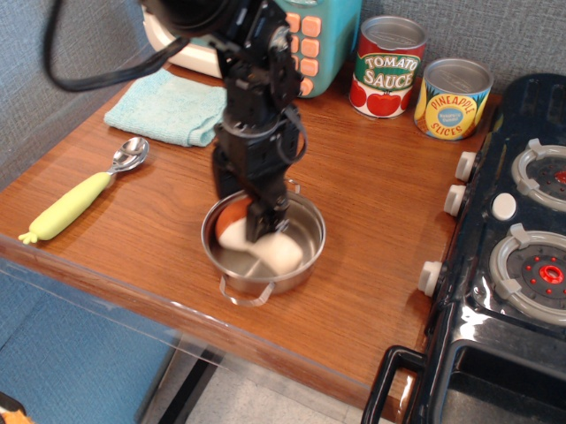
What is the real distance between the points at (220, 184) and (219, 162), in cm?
2.3
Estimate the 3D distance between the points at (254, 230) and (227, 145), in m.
0.070
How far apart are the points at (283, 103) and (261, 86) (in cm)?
2.5
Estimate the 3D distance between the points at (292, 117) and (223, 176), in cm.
9.2
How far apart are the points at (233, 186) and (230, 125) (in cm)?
10.1
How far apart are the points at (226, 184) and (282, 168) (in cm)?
6.6
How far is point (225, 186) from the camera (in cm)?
45.5
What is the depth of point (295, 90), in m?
0.371
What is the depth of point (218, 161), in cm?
43.3
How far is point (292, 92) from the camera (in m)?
0.367
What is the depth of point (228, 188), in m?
0.458
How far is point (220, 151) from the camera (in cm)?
43.6
